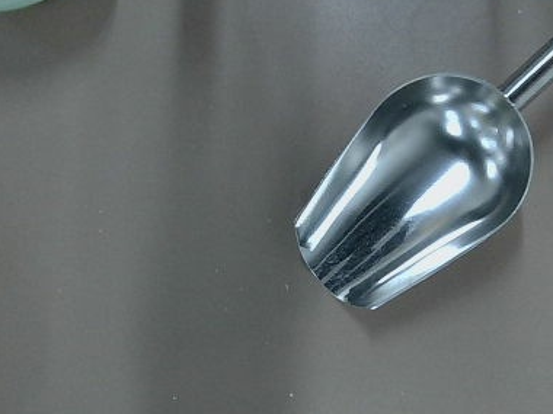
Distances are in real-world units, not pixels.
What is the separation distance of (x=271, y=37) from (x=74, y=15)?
13.0cm

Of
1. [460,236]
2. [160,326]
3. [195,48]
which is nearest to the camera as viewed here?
[460,236]

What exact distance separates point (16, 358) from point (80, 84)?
0.175 metres

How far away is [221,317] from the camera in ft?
1.339

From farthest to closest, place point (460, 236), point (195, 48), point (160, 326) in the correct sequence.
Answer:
point (195, 48), point (160, 326), point (460, 236)

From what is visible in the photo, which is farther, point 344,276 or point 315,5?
point 315,5

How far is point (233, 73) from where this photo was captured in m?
0.434

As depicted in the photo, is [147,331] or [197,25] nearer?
[147,331]

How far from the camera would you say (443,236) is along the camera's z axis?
0.375 meters

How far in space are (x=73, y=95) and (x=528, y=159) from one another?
284 mm

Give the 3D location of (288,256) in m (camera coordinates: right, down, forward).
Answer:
(0.008, 0.030, 0.408)

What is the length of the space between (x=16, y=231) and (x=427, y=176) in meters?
0.256

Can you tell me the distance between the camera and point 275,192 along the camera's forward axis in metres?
0.416

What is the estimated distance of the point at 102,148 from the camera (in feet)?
1.440

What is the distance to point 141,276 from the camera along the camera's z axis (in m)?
0.420

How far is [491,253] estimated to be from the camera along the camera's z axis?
1.276 feet

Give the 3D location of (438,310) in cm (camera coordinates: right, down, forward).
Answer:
(9.6, 6.1, 38.8)

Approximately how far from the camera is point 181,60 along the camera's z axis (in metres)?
0.441

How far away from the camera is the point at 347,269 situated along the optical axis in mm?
390

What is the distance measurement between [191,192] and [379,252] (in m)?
0.124

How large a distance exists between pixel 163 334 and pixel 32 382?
0.278 feet

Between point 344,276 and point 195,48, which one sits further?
point 195,48

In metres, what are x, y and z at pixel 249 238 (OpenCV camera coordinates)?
(-0.016, 0.020, 0.414)
